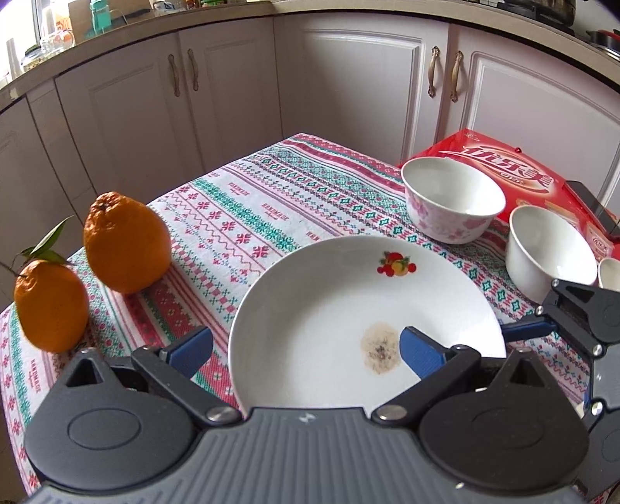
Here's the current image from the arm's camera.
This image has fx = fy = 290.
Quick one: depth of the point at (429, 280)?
About 0.218 meters.
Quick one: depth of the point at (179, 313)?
About 0.224 meters.
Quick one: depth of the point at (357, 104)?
About 0.817 meters.
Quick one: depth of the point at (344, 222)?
About 0.299 meters.
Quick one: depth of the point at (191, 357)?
About 0.109 meters.
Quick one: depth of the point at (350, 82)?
About 0.778 meters.
